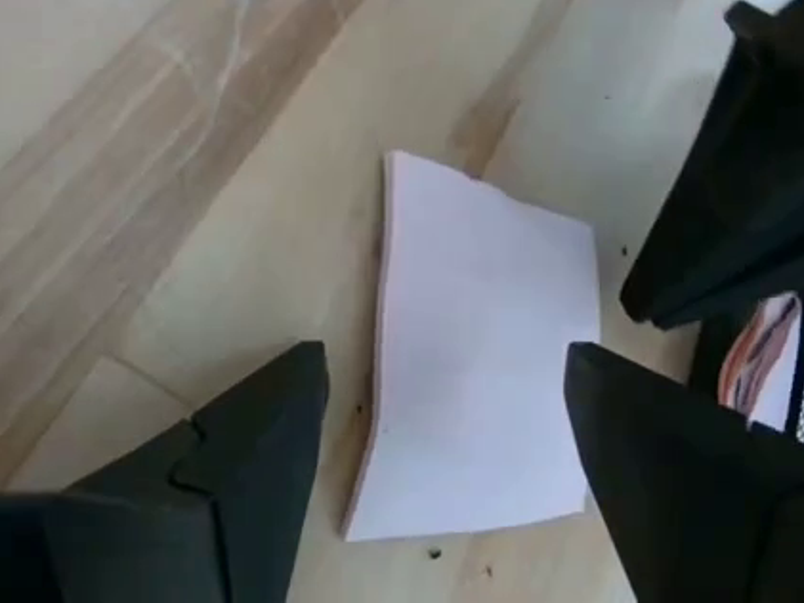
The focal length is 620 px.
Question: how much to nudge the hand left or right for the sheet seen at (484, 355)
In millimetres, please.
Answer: Looks like 11 millimetres to the right.

